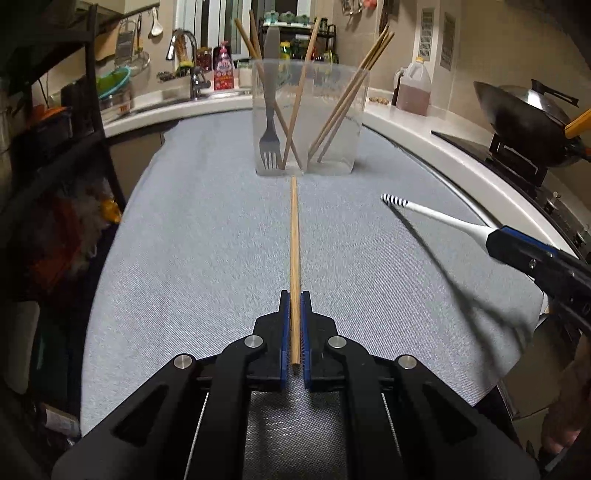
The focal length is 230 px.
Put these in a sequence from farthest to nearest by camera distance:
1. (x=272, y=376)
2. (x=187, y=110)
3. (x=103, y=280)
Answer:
(x=187, y=110)
(x=103, y=280)
(x=272, y=376)

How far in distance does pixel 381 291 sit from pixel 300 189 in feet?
0.520

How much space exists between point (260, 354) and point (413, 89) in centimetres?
93.7

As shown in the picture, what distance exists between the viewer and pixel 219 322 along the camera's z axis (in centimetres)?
13.7

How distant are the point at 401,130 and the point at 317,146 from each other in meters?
0.247

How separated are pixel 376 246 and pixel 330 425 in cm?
15.5

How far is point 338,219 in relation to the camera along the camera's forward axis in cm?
22.8

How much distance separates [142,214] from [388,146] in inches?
18.10

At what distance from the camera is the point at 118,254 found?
0.564 feet

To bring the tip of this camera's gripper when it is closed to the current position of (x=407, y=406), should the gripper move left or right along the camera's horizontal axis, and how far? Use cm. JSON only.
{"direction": "right", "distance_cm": 3.4}

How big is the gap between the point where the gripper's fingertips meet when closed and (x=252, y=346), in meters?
0.057

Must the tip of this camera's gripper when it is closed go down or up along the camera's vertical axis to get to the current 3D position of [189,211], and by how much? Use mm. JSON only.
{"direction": "up", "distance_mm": 66}

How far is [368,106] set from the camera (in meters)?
0.610

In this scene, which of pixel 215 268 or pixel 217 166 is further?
pixel 217 166

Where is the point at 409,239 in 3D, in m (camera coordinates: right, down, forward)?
(0.115, -0.001, 0.211)

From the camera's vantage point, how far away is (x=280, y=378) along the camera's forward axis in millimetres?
64

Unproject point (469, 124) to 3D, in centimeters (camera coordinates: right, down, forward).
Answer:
(72.1, -47.8, 64.3)

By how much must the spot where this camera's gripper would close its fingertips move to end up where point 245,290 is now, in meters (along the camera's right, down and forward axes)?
(-0.037, 0.001, 0.028)

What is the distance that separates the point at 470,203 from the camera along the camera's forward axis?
274 millimetres

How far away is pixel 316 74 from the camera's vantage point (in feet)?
0.677

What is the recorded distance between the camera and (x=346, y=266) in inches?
7.12

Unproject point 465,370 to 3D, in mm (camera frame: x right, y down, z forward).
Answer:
(122, 94, 108)

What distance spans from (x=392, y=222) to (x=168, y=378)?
0.237m

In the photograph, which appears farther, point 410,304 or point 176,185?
point 176,185

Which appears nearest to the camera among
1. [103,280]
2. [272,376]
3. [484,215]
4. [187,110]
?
[272,376]

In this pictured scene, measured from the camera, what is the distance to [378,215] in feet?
0.780
